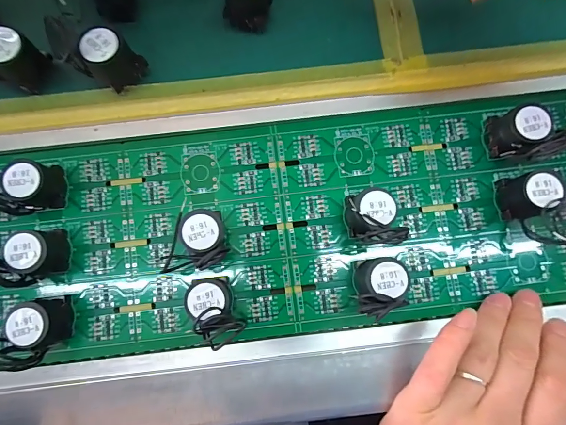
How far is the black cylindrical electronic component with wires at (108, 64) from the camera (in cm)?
19.8
